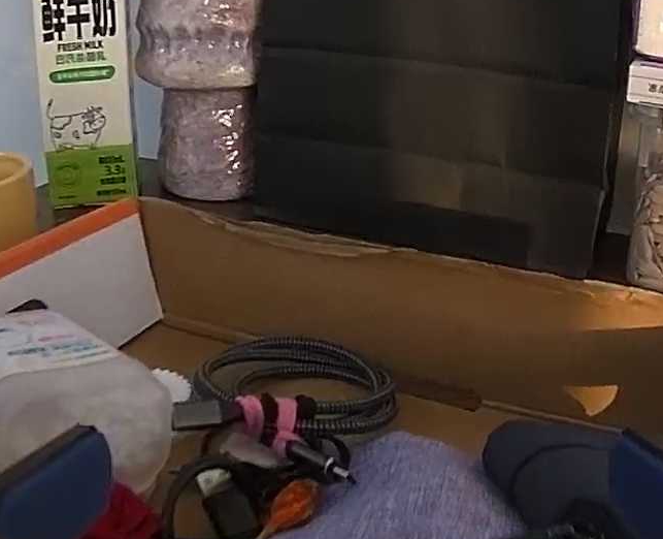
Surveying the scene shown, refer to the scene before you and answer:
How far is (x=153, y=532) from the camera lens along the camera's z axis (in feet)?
0.745

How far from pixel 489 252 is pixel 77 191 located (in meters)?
0.323

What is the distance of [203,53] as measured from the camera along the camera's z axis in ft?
1.823

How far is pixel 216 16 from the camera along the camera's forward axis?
545mm

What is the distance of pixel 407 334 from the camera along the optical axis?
0.352 metres

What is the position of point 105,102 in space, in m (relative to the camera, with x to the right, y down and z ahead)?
(-0.175, -0.128, 0.567)

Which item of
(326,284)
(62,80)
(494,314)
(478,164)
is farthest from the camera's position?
(62,80)

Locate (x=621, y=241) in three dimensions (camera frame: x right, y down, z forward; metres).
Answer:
(0.196, -0.019, 0.495)

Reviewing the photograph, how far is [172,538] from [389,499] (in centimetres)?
7.2

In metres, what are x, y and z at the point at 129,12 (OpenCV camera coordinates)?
(-0.159, -0.198, 0.560)

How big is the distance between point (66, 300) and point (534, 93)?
1.007 ft

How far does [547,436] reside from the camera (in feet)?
0.813

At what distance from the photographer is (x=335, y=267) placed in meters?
0.356

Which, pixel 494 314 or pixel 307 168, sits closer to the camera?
pixel 494 314

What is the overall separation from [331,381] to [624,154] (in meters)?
0.254

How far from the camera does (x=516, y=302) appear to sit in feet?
1.066

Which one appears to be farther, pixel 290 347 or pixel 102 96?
pixel 102 96

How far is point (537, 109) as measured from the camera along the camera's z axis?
0.470 meters

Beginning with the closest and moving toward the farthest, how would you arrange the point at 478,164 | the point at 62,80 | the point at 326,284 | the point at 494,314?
the point at 494,314
the point at 326,284
the point at 478,164
the point at 62,80

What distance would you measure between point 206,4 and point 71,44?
109 millimetres

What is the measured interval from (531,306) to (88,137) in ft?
1.287

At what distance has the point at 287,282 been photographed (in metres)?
0.371

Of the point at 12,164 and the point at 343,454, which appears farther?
the point at 12,164
